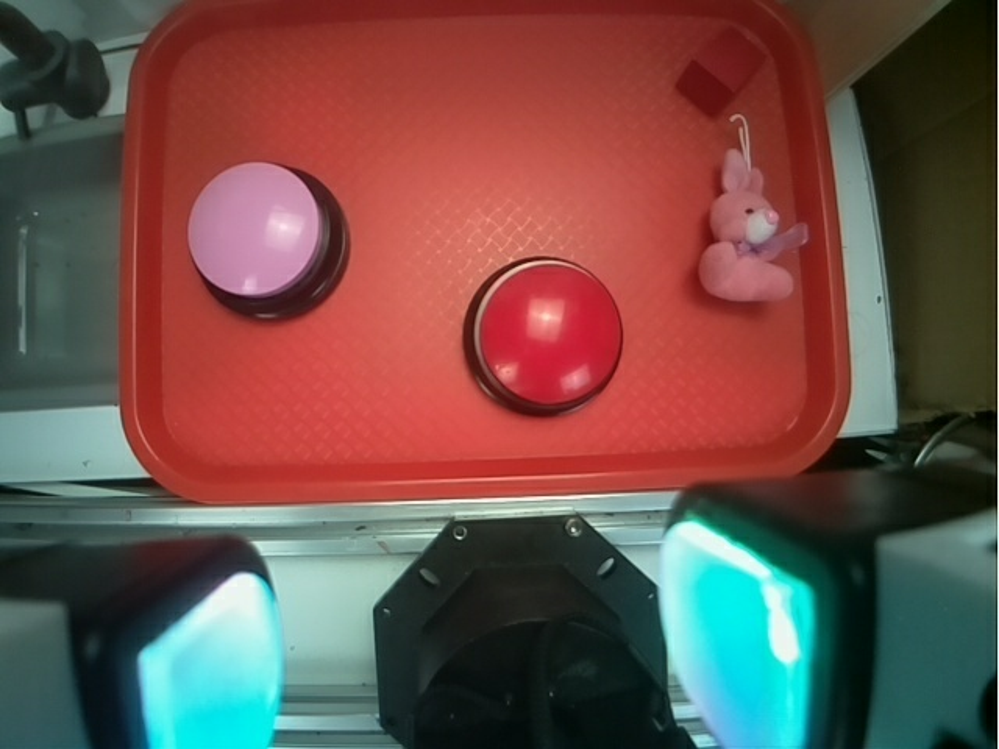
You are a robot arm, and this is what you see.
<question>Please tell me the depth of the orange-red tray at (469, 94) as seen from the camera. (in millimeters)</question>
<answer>304 mm.</answer>
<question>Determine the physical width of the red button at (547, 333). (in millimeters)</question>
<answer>82 mm.</answer>
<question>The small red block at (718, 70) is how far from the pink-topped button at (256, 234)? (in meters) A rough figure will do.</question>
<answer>0.27 m.</answer>
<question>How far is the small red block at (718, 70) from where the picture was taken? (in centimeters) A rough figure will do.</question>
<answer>28 cm.</answer>
